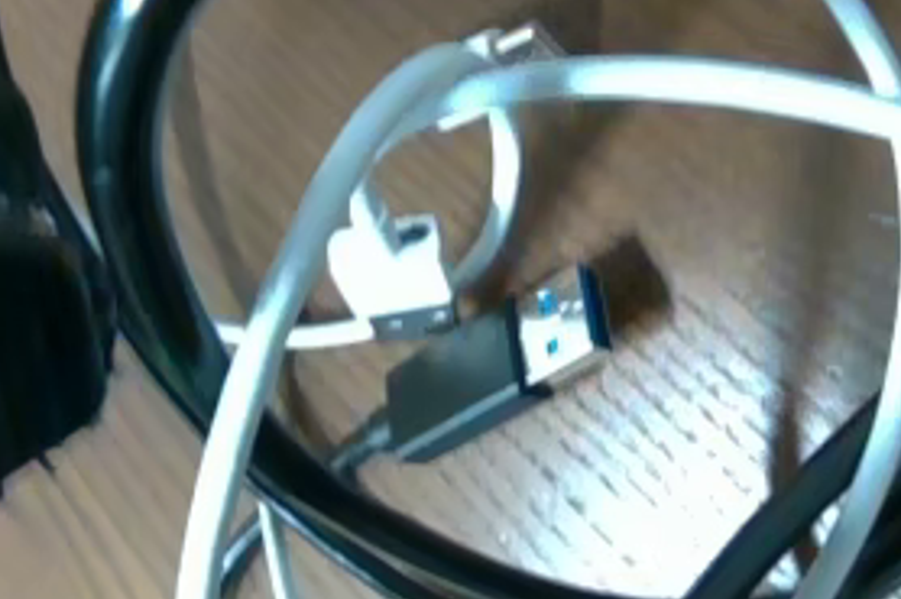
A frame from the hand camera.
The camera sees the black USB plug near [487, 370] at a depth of 14.2 cm.
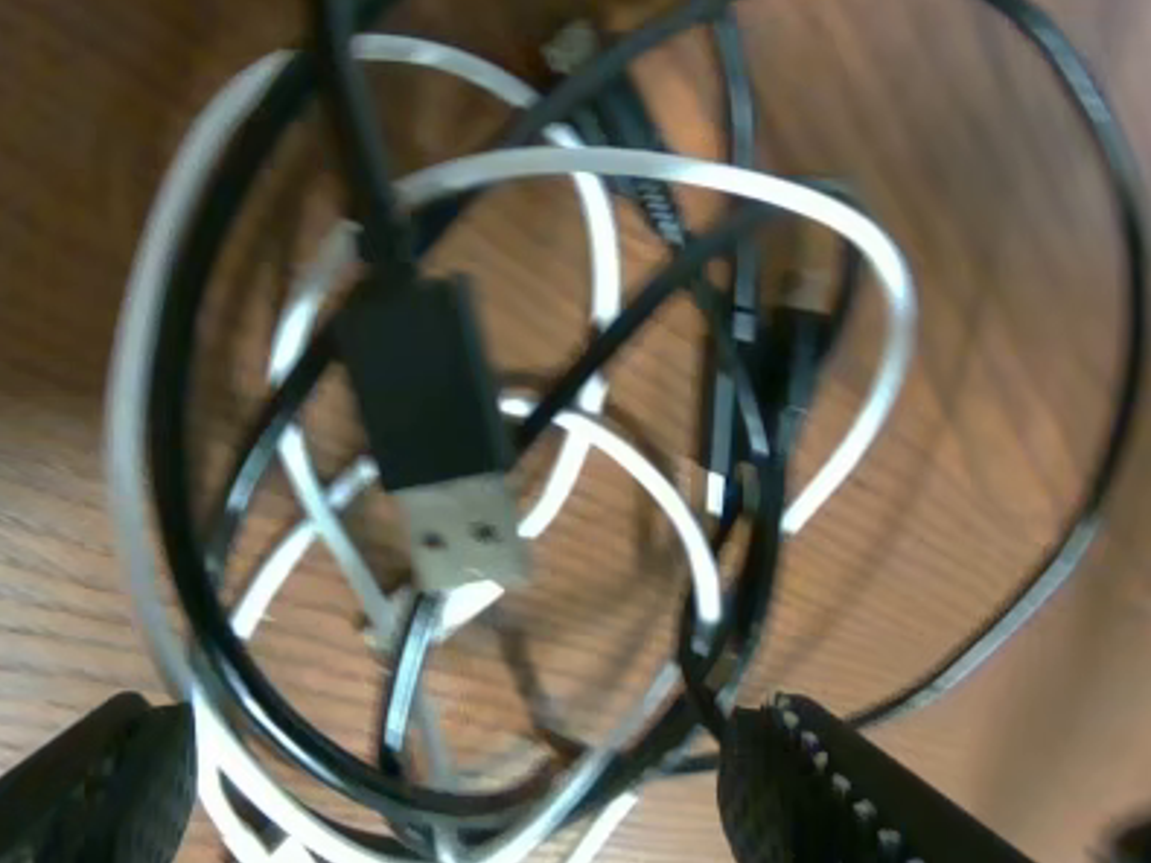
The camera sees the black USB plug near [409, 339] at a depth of 10.0 cm.
